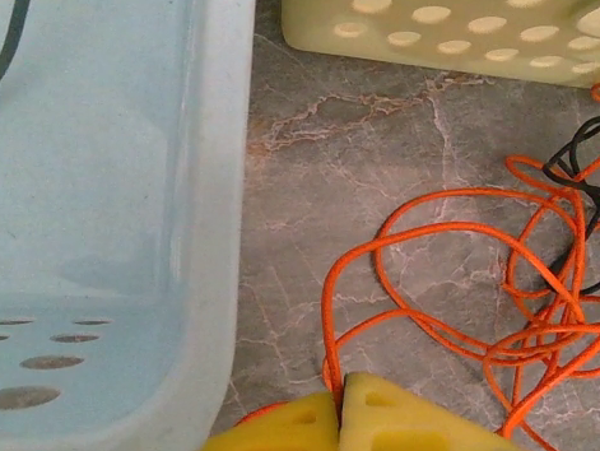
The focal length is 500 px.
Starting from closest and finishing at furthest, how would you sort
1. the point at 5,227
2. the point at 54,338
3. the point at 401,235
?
the point at 54,338 < the point at 5,227 < the point at 401,235

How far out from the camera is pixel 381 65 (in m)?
0.150

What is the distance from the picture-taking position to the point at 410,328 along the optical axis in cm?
14.8

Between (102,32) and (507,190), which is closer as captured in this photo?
(102,32)

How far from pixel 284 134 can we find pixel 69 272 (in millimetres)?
66

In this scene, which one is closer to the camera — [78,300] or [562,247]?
[78,300]

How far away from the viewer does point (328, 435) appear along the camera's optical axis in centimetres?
7.2

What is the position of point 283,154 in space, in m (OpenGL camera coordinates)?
(-0.004, 0.020, -0.142)

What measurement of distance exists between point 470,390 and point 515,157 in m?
0.075

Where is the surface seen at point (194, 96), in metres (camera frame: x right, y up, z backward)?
(-0.011, 0.014, -0.054)

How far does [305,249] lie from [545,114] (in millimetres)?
94

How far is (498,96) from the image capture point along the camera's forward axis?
0.519 feet

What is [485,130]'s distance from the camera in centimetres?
15.7

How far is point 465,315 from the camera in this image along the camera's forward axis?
0.152 m

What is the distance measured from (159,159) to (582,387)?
150mm

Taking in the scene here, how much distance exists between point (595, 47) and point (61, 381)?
0.460 ft

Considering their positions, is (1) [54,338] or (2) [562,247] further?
(2) [562,247]

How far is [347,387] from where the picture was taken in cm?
8.8

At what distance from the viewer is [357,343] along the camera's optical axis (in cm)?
14.4

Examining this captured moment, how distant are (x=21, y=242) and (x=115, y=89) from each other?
0.044 metres

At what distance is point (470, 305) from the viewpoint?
0.499 feet

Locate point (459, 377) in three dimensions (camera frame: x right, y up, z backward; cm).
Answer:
(4.9, -4.6, -15.0)

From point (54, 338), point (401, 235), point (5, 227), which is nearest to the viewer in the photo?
point (54, 338)
